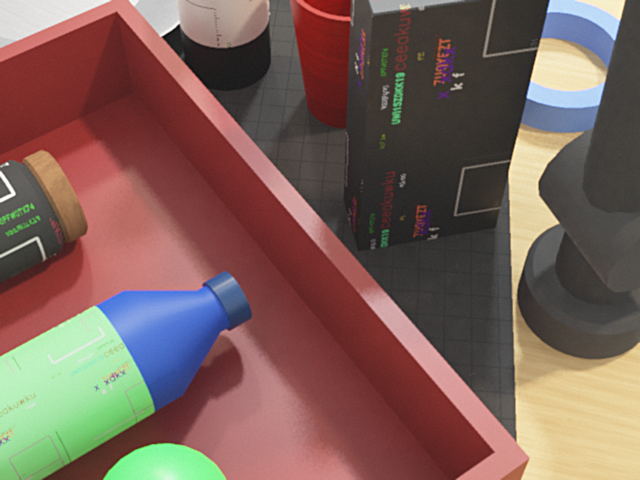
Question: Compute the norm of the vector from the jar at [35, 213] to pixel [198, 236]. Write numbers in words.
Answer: four inches

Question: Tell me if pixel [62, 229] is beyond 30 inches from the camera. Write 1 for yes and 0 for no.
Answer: 0

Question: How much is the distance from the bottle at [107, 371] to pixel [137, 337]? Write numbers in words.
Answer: one inch

